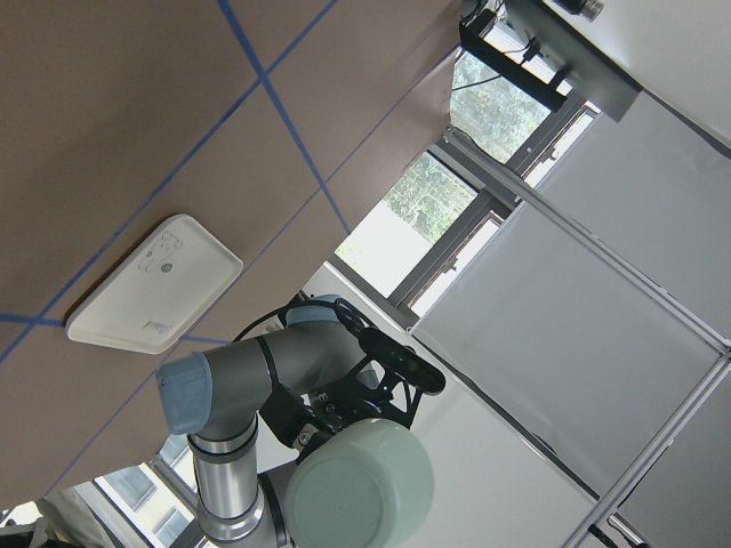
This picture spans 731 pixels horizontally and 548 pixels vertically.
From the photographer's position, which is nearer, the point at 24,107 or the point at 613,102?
the point at 24,107

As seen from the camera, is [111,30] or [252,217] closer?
[111,30]

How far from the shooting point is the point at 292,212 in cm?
102.1

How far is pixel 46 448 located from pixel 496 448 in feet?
6.932

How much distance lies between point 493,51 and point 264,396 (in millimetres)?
962

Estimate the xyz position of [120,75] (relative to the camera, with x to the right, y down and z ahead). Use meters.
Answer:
(-0.224, -0.183, 0.483)

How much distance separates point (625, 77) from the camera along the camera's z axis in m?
0.891

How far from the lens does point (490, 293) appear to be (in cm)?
267.5

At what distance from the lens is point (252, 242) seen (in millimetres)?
970

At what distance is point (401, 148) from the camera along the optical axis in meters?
1.263

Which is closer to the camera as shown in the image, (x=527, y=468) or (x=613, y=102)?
(x=613, y=102)

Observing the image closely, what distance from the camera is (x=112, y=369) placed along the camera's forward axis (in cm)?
87.9

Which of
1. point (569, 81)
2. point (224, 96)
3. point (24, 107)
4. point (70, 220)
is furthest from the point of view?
point (569, 81)

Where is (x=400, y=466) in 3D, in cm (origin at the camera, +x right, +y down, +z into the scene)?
(2.2, 12.1, 33.8)

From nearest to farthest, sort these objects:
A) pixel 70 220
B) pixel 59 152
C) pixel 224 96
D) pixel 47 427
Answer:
1. pixel 59 152
2. pixel 70 220
3. pixel 224 96
4. pixel 47 427

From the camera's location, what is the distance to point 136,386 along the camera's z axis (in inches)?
39.55

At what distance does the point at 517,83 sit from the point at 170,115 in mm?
855

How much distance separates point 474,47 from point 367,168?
1.186 ft

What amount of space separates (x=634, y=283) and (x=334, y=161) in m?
0.848

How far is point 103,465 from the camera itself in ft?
3.812

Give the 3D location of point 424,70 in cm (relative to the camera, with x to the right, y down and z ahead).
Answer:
(11.4, -40.2, 103.3)

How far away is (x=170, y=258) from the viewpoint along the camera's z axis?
0.774 meters

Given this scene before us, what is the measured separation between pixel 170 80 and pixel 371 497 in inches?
17.50
